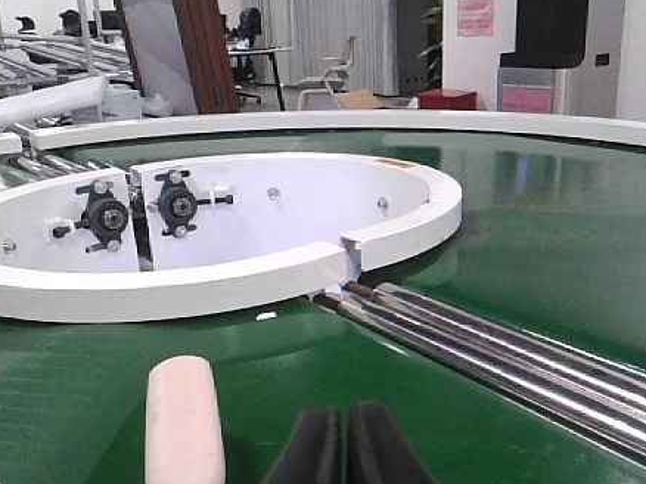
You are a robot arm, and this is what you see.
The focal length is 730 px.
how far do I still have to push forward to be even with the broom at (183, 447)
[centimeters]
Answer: 20.1 centimeters
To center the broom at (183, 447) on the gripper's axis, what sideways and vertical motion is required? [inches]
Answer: Left: 2.9 inches and down: 5.3 inches
